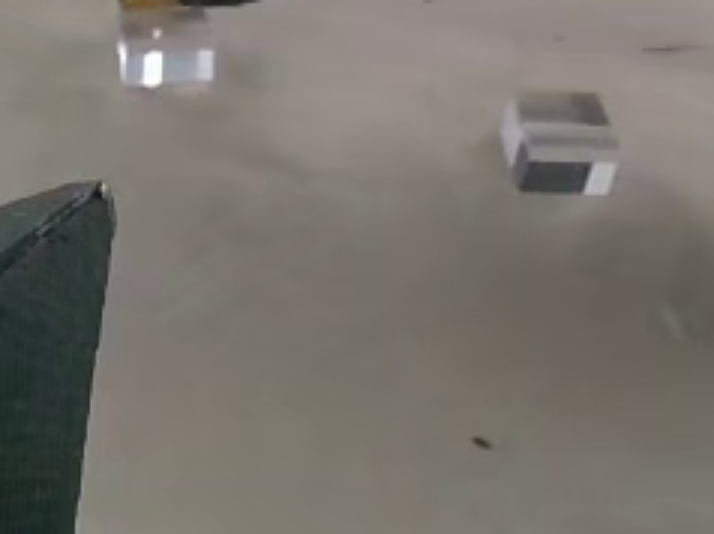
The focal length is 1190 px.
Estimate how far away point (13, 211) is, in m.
0.09
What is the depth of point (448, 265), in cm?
32.6
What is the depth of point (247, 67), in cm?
38.7
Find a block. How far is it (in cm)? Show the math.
Position in the image: (559, 136)
Edges: (505, 144), (616, 144)
Span in the image = 616 - 505 = 111 px
Physical span ~ 3.3 cm
Distance = focal length * physical span / span in the image = 1190 * 3.3 / 111 = 35.4 cm
